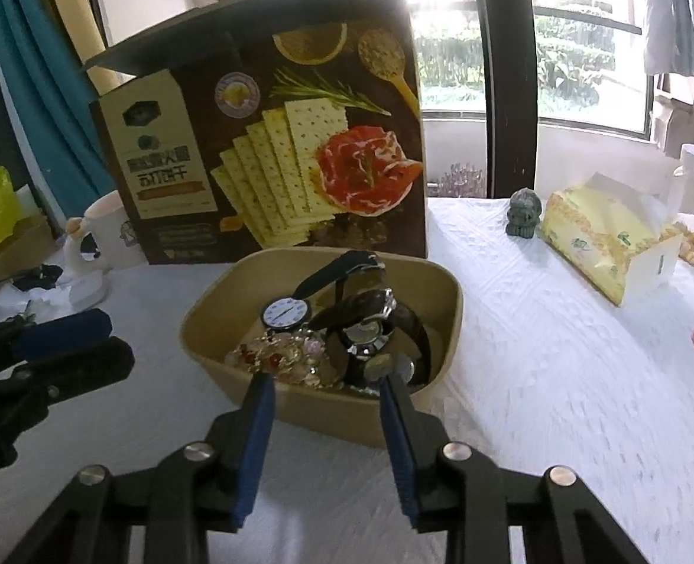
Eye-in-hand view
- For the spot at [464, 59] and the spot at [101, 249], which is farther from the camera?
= spot at [464, 59]
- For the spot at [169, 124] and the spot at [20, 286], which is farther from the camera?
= spot at [20, 286]
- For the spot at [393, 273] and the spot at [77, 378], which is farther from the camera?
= spot at [393, 273]
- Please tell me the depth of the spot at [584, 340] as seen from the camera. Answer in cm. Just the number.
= 22.1
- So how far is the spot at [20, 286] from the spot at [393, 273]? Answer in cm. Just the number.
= 53.3
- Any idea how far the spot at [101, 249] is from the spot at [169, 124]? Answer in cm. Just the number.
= 21.6
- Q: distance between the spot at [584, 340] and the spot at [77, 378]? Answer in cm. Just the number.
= 30.0
